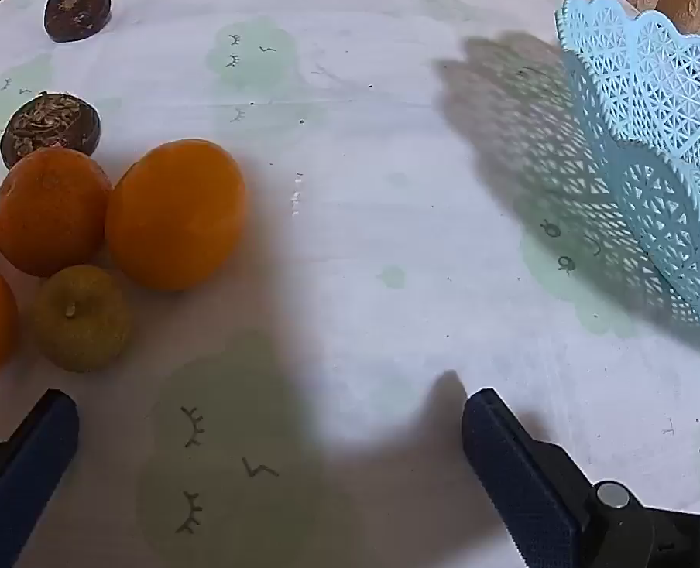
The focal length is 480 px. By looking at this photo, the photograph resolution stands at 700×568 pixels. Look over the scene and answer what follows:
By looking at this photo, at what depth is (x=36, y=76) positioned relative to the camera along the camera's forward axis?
0.183 metres

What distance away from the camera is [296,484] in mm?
104

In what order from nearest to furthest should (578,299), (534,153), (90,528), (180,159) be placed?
(90,528), (180,159), (578,299), (534,153)

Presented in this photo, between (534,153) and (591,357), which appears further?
(534,153)

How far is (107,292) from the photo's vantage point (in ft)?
0.334

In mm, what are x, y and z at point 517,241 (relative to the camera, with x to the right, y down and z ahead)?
(57, -14, 154)

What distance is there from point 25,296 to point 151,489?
0.230 ft

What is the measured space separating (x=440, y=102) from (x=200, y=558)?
0.189 metres

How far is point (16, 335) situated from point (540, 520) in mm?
129

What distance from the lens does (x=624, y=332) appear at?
139 millimetres

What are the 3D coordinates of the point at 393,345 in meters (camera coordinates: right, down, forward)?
(0.012, 0.016, 0.127)

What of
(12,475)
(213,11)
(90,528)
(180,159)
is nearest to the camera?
(12,475)

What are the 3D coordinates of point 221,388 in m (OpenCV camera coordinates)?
(-0.032, 0.026, 0.114)

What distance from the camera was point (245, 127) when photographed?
17.1 centimetres

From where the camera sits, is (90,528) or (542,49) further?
(542,49)

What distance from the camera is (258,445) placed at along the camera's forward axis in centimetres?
10.7

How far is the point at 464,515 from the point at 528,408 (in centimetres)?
3.5

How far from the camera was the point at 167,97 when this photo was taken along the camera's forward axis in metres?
0.178

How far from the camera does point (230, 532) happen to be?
9.5cm

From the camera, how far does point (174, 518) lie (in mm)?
95

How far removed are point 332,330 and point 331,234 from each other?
0.108 feet

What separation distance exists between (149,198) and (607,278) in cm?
14.9

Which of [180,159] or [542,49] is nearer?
[180,159]
